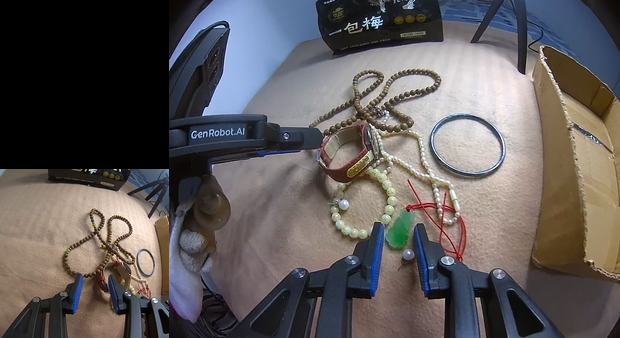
| distance from camera to pixel (137, 286) (metres) | 0.164 |
| deeper of the watch located at (122, 269) and pixel (155, 207) | pixel (155, 207) |
| pixel (124, 196) vs pixel (22, 247) depth delta (metres) | 0.119 |
| real distance the watch located at (122, 269) to pixel (155, 207) (metres) | 0.288 |
| pixel (135, 265) distance from pixel (124, 196) (metres) | 0.236 |
